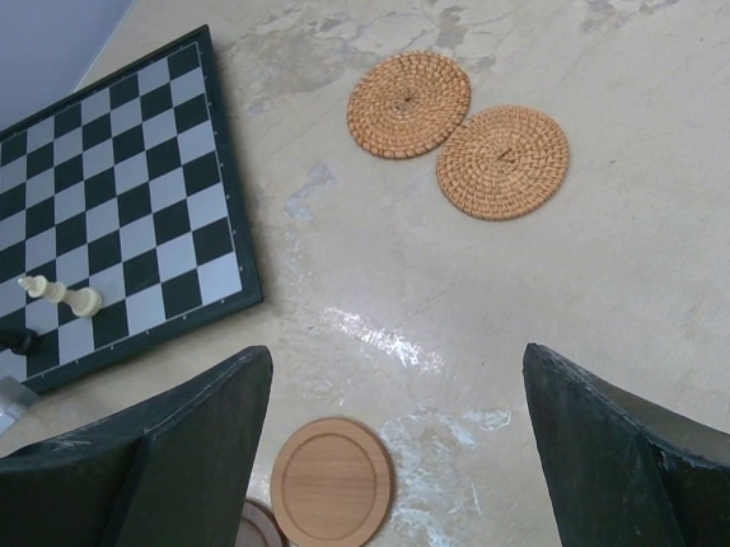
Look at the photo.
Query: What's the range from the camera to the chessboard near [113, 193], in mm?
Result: Roughly 463 mm.
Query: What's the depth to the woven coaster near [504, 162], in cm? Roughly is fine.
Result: Close to 38 cm.
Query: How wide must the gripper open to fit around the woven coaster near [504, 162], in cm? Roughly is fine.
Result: roughly 10 cm
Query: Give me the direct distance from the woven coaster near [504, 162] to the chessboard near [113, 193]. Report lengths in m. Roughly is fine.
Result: I'd say 0.36 m.
